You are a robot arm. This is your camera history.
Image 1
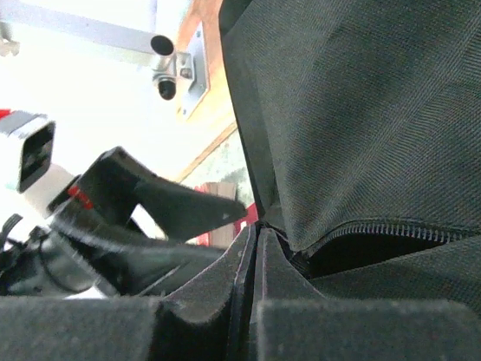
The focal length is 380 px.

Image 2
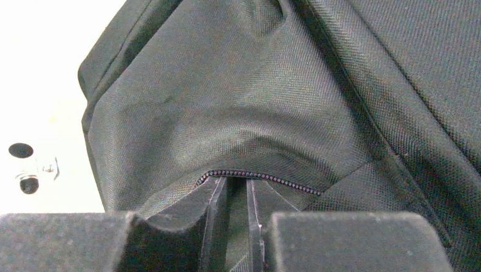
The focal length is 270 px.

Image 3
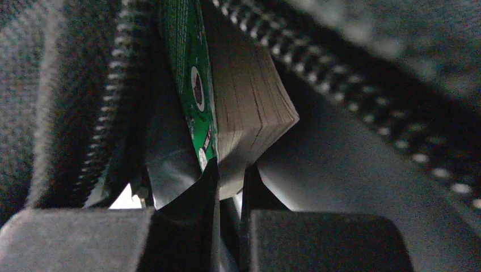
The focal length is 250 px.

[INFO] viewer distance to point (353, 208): 12.9 centimetres
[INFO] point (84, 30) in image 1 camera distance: 42.2 centimetres
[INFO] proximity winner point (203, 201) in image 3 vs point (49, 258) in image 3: point (49, 258) in image 3
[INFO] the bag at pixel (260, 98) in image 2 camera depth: 15.4 centimetres
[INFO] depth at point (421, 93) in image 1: 15.0 centimetres
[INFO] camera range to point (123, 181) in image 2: 20.2 centimetres
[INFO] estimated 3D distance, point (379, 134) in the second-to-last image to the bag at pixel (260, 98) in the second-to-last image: 6.4 centimetres
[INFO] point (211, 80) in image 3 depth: 10.0 centimetres
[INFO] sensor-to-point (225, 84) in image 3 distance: 10.0 centimetres
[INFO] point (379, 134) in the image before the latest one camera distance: 13.2 centimetres
